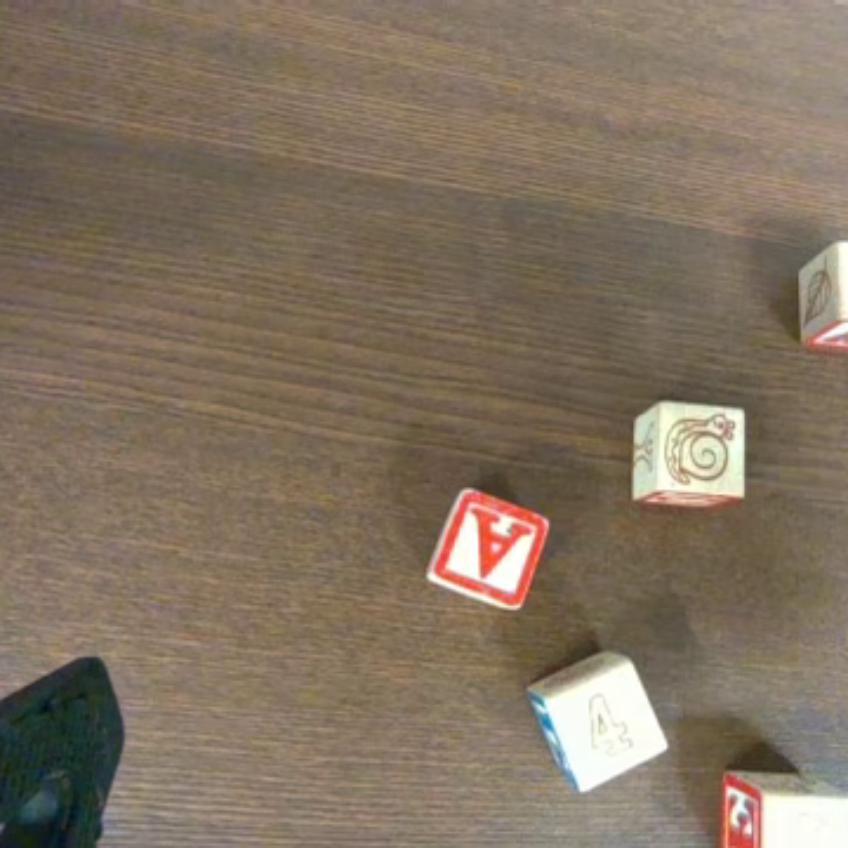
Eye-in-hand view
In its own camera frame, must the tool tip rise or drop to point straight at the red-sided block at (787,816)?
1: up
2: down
2
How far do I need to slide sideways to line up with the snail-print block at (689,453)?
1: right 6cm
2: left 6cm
1
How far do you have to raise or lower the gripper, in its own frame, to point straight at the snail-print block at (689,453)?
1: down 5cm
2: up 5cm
1
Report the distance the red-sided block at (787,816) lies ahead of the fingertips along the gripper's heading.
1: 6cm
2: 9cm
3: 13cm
2
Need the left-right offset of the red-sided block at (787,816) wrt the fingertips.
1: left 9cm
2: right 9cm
2
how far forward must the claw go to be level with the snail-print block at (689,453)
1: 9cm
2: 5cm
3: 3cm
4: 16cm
4
